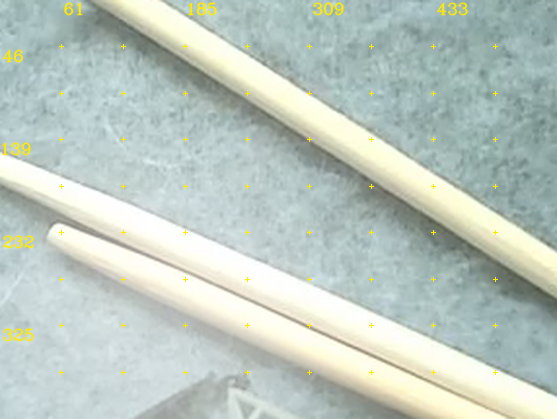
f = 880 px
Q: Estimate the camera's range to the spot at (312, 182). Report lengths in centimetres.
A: 13.6 centimetres
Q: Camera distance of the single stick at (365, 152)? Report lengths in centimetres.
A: 13.2 centimetres
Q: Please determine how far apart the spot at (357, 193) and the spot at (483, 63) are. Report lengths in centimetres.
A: 2.8 centimetres
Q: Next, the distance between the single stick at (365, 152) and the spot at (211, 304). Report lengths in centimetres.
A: 3.2 centimetres
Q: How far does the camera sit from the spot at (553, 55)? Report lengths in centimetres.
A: 13.6 centimetres
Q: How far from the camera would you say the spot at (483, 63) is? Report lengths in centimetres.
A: 13.6 centimetres
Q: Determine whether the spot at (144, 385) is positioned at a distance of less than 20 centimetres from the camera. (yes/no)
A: yes
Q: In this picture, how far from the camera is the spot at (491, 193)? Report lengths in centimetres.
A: 13.4 centimetres
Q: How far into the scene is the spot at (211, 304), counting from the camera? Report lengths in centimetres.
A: 13.1 centimetres
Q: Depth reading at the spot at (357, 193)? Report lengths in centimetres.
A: 13.5 centimetres
